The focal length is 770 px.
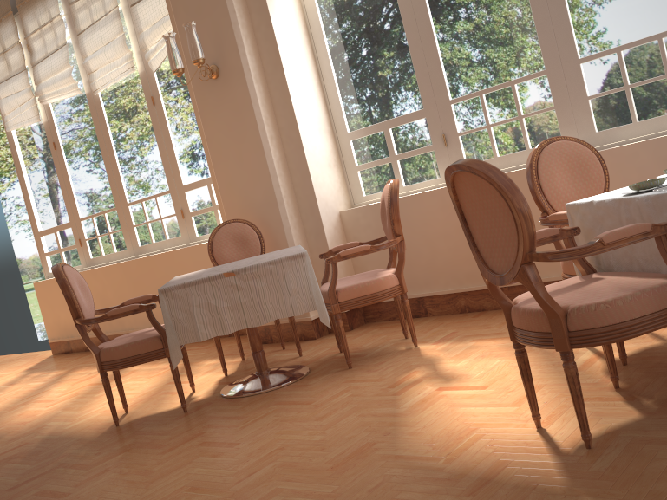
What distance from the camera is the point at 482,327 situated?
431 cm

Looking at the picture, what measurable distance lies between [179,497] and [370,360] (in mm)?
1629

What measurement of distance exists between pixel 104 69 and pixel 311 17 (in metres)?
2.40

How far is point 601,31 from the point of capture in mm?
4132

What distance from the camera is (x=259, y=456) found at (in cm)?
302

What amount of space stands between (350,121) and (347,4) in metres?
0.77

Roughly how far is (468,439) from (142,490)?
126cm

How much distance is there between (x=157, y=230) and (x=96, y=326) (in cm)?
261

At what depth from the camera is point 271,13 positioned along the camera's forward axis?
5.09m

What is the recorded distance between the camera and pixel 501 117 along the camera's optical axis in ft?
15.1

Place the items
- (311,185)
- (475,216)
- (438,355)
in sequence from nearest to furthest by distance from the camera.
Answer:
(475,216) < (438,355) < (311,185)

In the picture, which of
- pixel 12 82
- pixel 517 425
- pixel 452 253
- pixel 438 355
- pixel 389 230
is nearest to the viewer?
pixel 517 425

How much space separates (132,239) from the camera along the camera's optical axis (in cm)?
713

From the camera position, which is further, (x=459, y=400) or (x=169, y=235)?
(x=169, y=235)

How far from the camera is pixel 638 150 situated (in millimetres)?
3991

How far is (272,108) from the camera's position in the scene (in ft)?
17.1

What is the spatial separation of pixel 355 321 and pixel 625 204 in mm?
2917

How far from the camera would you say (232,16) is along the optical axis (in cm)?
509

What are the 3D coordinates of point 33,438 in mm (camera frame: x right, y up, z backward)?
(-1707, -1070, -4353)

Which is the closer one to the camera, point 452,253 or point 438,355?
point 438,355

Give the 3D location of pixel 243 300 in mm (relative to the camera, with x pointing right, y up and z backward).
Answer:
(-457, -254, -3885)

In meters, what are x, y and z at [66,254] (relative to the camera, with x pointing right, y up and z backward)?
(-2.77, -0.04, -7.91)
